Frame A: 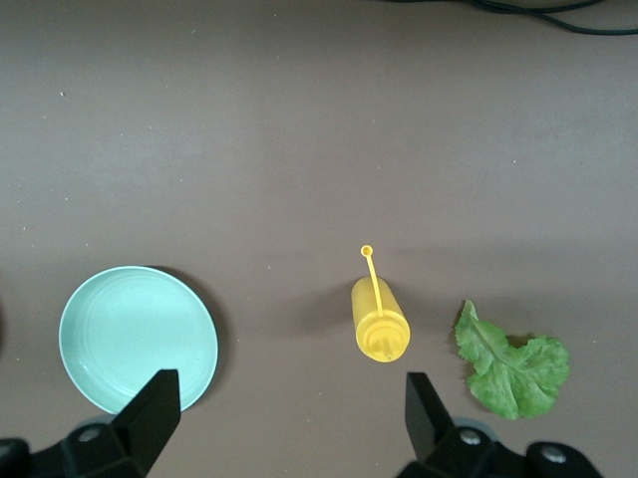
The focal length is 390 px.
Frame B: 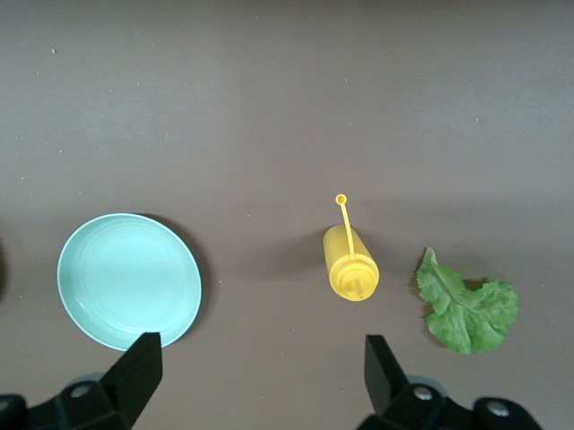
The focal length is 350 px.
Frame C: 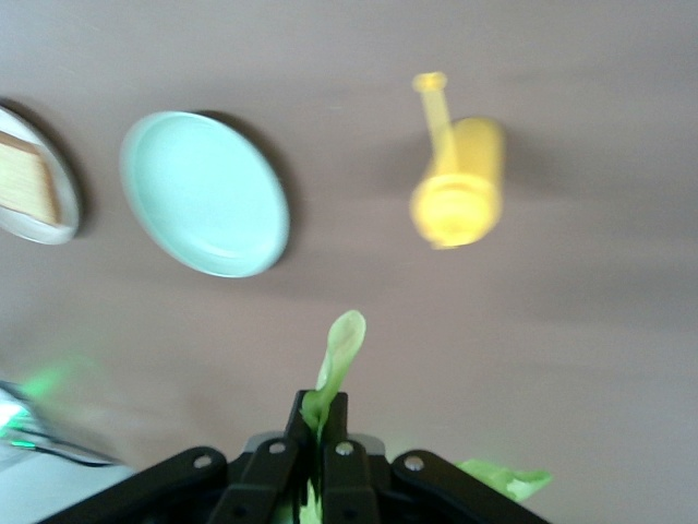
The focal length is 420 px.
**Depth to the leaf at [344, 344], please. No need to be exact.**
6 inches

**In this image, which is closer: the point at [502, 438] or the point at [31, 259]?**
the point at [502, 438]

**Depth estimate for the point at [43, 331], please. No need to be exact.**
32 inches

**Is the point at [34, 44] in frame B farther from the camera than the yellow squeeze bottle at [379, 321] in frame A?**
yes

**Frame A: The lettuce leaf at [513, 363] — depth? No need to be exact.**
18 inches

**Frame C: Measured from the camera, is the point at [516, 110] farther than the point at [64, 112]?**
no

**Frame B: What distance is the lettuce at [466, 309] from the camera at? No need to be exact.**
18 inches

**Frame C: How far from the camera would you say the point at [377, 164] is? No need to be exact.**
16 inches

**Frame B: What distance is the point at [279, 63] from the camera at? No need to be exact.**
17 inches

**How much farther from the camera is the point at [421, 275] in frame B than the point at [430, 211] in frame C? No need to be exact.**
8 inches

